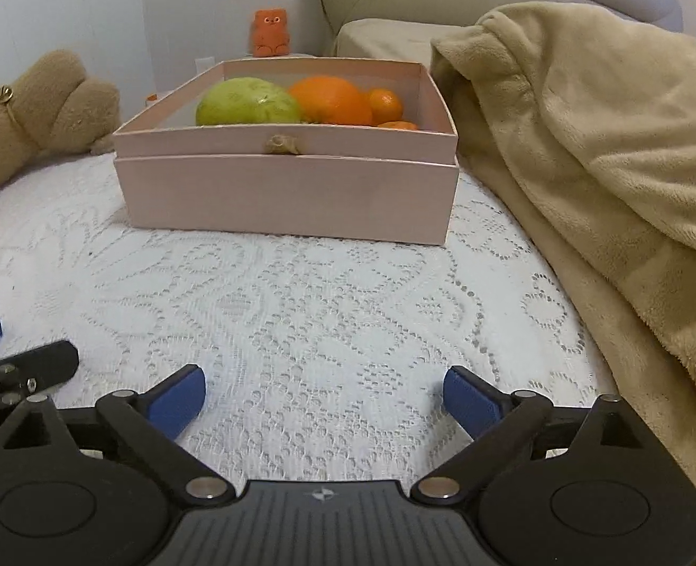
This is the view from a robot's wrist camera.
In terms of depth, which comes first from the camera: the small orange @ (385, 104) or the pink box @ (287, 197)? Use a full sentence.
Depth-wise, of the small orange @ (385, 104) and the pink box @ (287, 197), the nearer is the pink box.
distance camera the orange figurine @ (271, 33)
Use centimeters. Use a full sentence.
From where the picture was taken, the orange figurine @ (271, 33) is about 128.9 cm away.
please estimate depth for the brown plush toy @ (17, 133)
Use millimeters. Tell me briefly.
The brown plush toy @ (17, 133) sits 267 mm from the camera.
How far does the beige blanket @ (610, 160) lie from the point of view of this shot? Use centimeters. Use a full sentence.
Relative to the camera, the beige blanket @ (610, 160) sits at a depth of 17.7 cm.
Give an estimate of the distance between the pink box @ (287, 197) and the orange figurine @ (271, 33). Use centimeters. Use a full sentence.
The distance from the pink box @ (287, 197) to the orange figurine @ (271, 33) is 144.2 cm.
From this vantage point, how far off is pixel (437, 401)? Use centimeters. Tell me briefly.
Pixel (437, 401) lies at roughly 15.2 cm from the camera.
